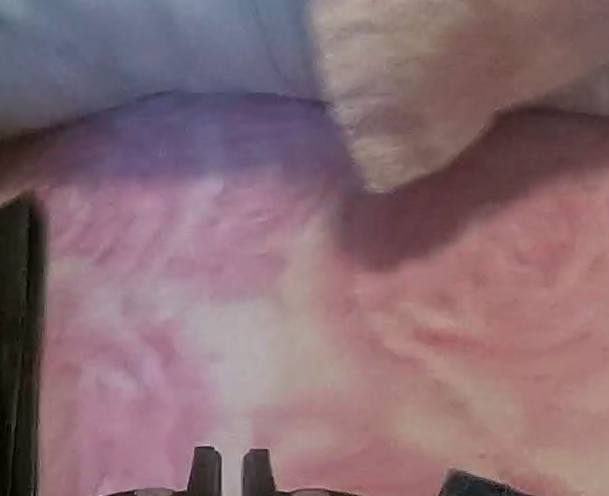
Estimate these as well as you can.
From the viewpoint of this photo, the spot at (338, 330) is 21 cm away.
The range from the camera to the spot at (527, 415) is 18 cm.
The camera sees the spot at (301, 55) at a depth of 26 cm.
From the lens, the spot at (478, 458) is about 17 cm away.
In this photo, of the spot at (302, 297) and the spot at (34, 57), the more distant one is the spot at (34, 57).
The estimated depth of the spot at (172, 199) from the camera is 28 cm.
